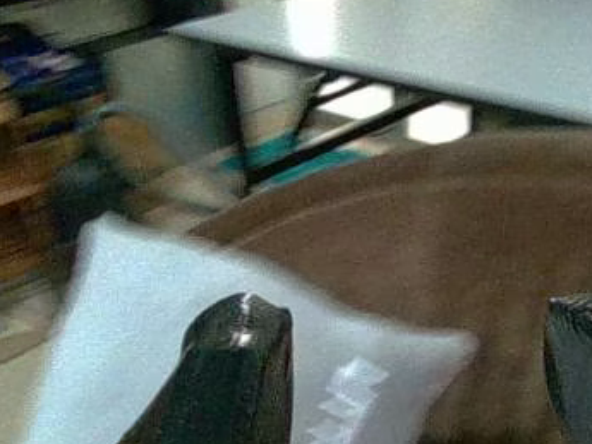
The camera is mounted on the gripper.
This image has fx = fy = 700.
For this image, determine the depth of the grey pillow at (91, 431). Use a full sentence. Measured from the camera, the grey pillow at (91, 431) is 14.4 in away.
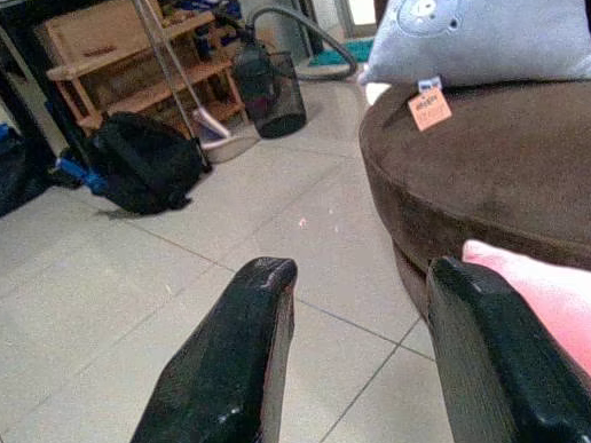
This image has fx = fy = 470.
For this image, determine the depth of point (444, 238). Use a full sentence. Measured from the camera, point (444, 238) is 21.5 in away.
